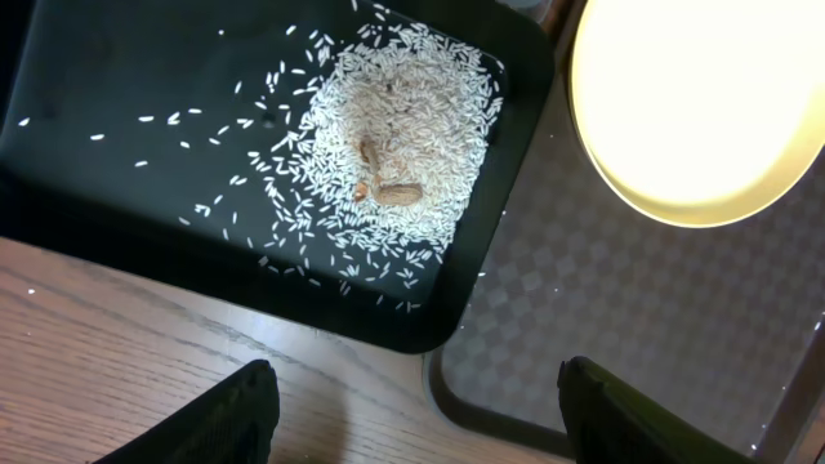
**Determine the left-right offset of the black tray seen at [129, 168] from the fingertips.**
Left by 15.6 centimetres.

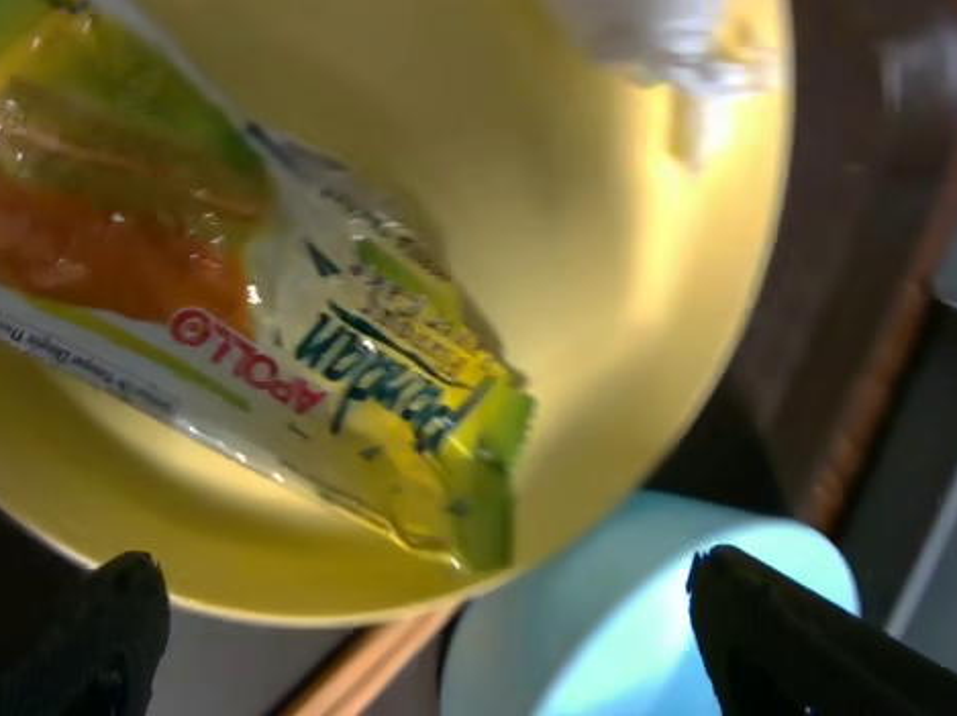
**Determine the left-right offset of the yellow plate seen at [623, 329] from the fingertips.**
Right by 5.1 centimetres.

